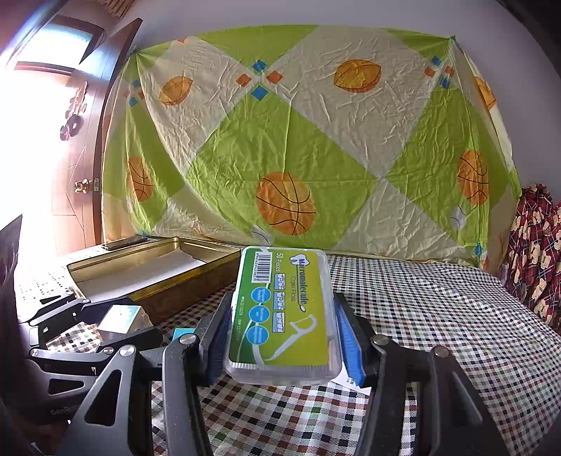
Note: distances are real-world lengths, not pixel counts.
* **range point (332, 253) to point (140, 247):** 0.457 m.
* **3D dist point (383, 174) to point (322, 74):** 0.316 m.
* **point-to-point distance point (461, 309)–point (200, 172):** 0.687 m.
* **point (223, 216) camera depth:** 0.590 m.
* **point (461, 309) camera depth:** 0.258 m.
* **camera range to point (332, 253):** 0.548 m.
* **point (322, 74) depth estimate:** 0.443 m.
